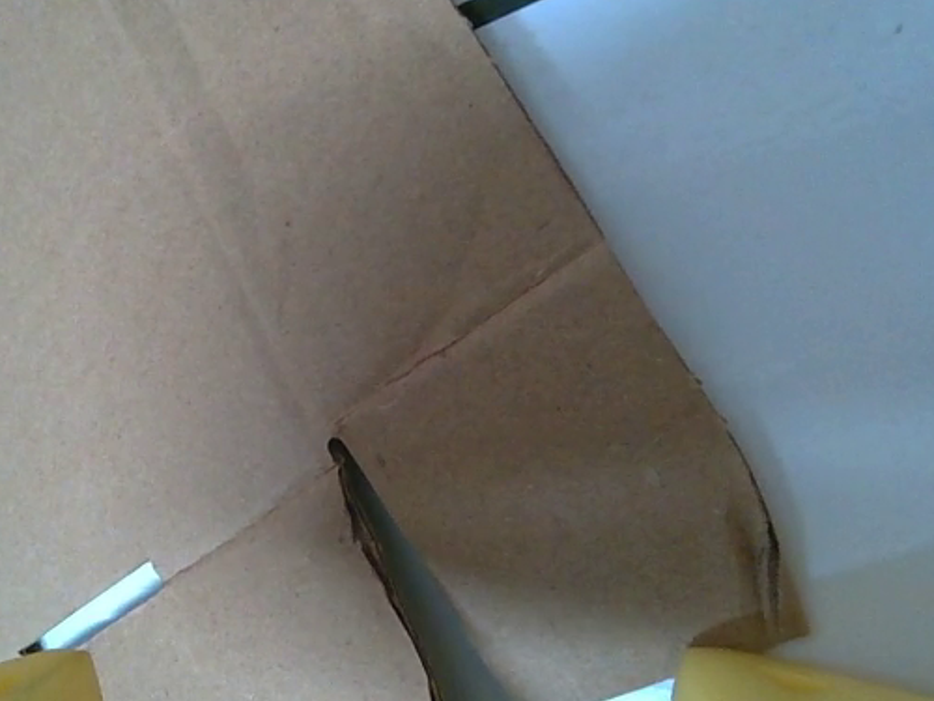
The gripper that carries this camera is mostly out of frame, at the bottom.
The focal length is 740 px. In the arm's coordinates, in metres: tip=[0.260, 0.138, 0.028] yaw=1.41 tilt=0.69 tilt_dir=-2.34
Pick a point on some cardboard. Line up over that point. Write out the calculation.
Cardboard: at (133, 219)
Spot straight below the gripper: (452, 641)
Gap right in the picture ~ -0.063 m
Gap up in the picture ~ 0.067 m
Picture right, in the arm's axes = (cos(yaw), sin(yaw)) = (cos(1.41), sin(1.41)) = (0.160, 0.987)
Picture up, in the arm's axes = (-sin(yaw), cos(yaw)) = (-0.987, 0.160)
Move = gap right * picture right + gap up * picture up = -0.063 * (0.160, 0.987) + 0.067 * (-0.987, 0.160) = (-0.076, -0.051) m
Goal = tip + move = (0.260, 0.138) + (-0.076, -0.051) = (0.184, 0.087) m
Distance to move = sqrt((-0.076)**2 + (-0.051)**2) = 0.092 m
Lined up already (within 0.02 m)? 0.092 >= 0.02, so no
